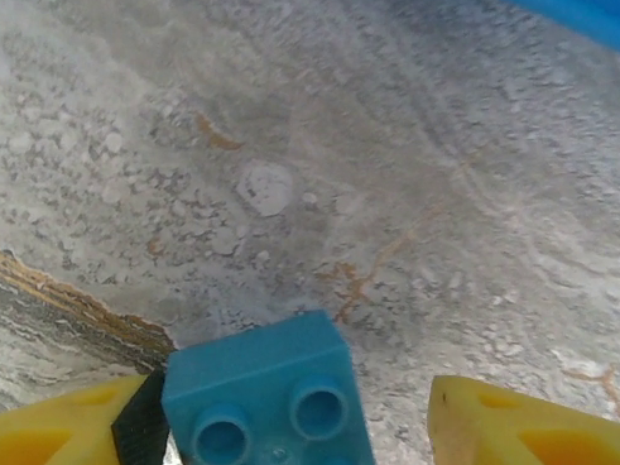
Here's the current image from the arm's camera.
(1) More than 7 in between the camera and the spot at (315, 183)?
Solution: No.
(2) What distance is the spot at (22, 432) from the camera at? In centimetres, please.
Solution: Looks like 6.9 cm.
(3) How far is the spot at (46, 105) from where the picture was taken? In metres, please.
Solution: Its depth is about 0.085 m.
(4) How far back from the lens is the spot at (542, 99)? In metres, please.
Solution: The depth is 0.104 m.
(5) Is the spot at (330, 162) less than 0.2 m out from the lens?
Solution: Yes.
